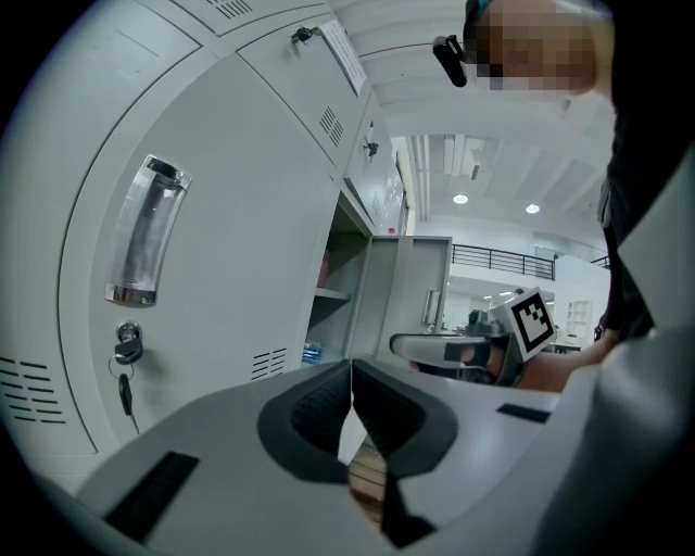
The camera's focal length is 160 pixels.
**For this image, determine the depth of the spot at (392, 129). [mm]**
approx. 1163 millimetres

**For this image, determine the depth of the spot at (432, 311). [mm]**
approx. 410 millimetres

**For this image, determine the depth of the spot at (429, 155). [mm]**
approx. 3726 millimetres

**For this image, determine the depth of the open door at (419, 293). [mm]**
approx. 438 millimetres

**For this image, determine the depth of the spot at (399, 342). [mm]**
approx. 176 millimetres

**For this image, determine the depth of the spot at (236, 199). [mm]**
approx. 140 millimetres

